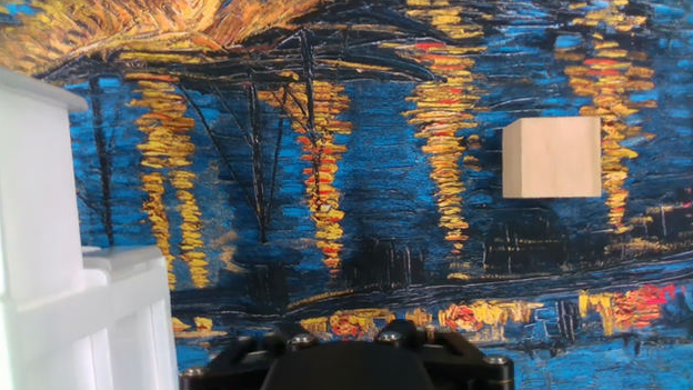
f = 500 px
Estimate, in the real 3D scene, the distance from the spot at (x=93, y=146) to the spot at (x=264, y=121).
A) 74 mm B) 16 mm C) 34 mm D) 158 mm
D
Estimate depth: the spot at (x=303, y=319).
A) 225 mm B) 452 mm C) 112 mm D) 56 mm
B
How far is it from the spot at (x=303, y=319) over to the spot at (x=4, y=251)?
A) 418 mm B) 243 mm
B
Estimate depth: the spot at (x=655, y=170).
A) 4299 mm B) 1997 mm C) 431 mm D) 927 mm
C
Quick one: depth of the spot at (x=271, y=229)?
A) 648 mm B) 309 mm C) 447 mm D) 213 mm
C
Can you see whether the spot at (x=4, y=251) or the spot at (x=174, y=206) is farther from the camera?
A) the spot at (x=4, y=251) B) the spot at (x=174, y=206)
B
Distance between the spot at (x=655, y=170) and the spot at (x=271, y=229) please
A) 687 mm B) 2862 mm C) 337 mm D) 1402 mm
C
